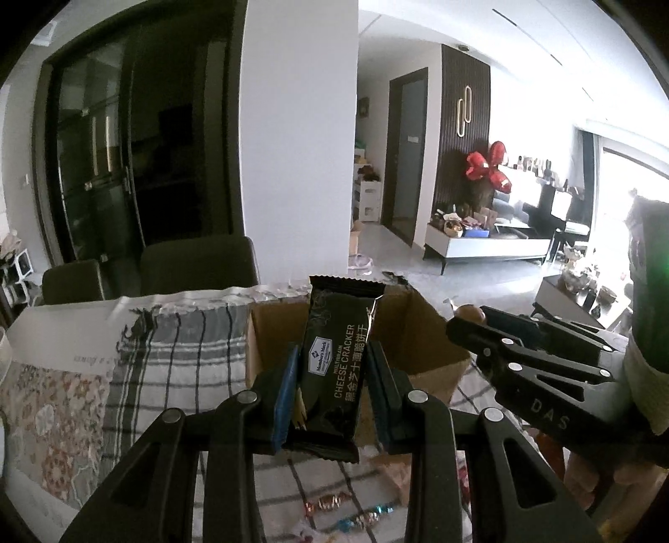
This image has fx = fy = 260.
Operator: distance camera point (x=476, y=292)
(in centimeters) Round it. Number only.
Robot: 205
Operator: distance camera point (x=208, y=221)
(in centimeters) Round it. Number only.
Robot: 143
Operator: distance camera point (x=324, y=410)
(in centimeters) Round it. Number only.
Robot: 10
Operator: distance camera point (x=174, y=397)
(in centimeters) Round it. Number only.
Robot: 33
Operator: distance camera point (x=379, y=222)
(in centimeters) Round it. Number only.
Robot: 365
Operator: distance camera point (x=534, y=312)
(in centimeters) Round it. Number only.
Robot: 159
